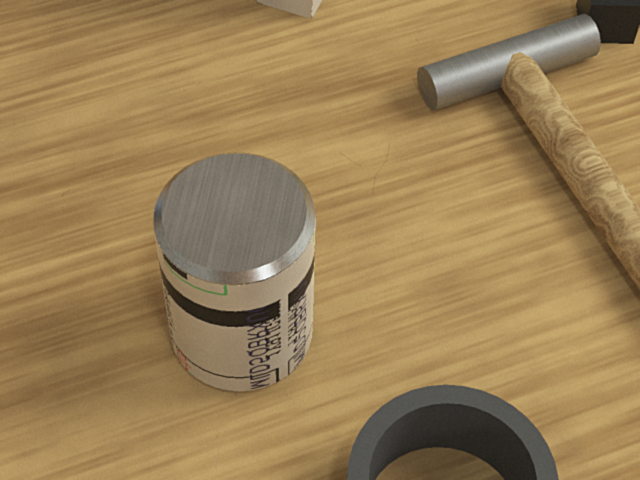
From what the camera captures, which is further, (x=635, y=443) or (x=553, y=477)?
(x=635, y=443)

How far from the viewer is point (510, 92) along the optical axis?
74.8 centimetres

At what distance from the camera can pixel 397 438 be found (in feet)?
2.001

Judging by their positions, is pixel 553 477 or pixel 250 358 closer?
pixel 553 477

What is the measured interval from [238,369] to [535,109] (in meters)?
0.239

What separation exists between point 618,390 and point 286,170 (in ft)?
0.691

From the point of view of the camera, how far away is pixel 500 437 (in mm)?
603

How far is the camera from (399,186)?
0.727 meters

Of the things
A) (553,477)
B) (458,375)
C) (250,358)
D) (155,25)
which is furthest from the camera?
(155,25)

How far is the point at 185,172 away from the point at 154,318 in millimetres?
113

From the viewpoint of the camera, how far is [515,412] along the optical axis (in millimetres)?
594

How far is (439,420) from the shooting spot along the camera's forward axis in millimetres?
610

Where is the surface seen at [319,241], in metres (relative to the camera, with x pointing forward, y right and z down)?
(0.704, 0.000, 0.001)

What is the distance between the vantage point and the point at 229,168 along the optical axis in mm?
593

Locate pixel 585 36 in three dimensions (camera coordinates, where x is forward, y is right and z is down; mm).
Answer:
(762, 159, -122)

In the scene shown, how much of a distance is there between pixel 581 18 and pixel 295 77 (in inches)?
6.92

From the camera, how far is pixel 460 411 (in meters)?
0.602

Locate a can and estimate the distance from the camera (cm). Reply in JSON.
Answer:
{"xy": [237, 269], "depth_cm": 56.2}
